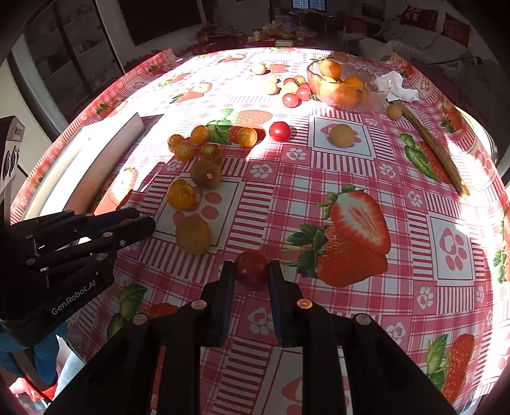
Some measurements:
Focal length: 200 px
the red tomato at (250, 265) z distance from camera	111 mm
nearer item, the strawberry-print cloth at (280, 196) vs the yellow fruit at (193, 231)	the yellow fruit
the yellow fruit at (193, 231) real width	27 mm
